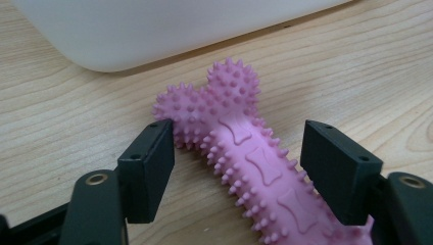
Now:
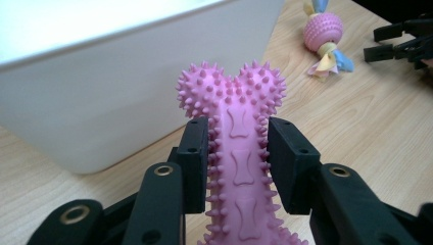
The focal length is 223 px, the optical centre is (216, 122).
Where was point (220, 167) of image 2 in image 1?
moved
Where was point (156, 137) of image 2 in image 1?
[210, 36]
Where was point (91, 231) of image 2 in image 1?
on the gripper
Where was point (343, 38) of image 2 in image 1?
out of view
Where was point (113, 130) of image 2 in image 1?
out of view
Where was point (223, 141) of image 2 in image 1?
moved
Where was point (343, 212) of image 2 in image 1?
on the gripper
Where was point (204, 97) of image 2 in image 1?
moved
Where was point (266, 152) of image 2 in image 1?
moved
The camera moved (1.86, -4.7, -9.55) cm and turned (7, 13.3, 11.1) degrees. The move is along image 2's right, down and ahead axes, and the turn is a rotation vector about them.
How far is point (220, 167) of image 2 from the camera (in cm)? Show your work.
Same point in image 1: it moved, so can't triangulate
Depth: about 9.0 cm
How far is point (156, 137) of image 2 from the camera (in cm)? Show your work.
Same point in image 1: (210, 36)
Lens distortion: small
Corrected for the turn = (210, 36) rotated by (-7, -13.3, -11.1) degrees = (144, 71)
Disparity in y = 71 - 137 = -66 px
Pixels from centre = 71 - 122 = -51 px
Depth = (focal length * move down - pixels from centre * move ahead) / disparity = (223 * (-4.7) - (-51) * (-9.55)) / (-66) = (-1048.1 - 487.05) / (-66) = -1535.15 / (-66) = 23.3 cm
